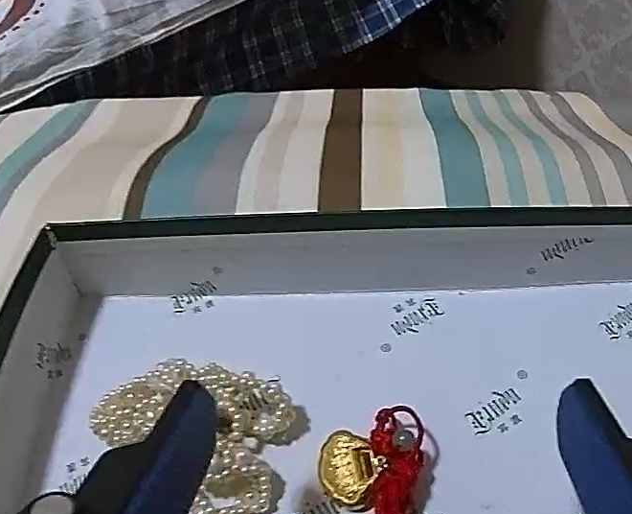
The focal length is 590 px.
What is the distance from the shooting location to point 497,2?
2.691 feet

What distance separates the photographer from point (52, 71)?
44.3 cm

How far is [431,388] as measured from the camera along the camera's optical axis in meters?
0.17

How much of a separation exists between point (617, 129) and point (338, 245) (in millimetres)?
182

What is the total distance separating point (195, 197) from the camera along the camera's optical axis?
0.24 metres

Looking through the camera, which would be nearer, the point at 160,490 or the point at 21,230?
the point at 160,490

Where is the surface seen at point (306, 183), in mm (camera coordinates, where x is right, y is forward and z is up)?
(-4, 237, 29)

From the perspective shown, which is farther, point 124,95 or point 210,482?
point 124,95

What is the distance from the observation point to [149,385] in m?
0.17

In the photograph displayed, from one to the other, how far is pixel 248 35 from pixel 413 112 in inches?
14.14

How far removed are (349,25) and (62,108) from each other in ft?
1.31

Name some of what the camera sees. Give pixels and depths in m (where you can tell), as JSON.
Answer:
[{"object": "pearl necklace", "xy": [244, 491]}, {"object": "shallow white-lined box", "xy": [454, 222], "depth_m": 0.181}]

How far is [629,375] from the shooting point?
6.59 inches

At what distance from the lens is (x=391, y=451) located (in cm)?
15.0

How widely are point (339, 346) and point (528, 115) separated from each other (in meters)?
0.19

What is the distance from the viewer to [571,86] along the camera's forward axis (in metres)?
0.87

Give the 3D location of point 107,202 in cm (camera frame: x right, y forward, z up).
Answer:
(-9.0, 24.1, 2.2)

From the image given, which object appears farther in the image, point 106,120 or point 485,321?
point 106,120
